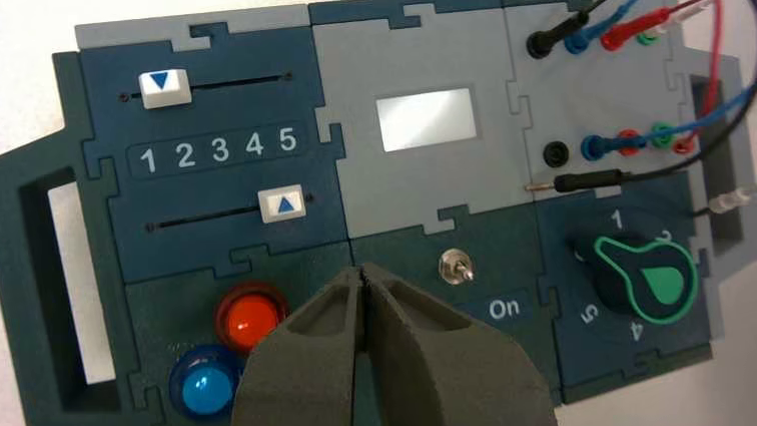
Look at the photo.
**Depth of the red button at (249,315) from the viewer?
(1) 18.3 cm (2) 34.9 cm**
1

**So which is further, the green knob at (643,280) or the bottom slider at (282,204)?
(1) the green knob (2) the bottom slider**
1

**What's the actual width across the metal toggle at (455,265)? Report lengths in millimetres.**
17 mm

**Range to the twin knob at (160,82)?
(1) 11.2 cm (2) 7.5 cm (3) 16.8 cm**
3

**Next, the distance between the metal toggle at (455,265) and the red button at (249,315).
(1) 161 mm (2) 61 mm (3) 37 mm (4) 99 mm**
4

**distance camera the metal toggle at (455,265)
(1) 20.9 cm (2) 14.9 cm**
1

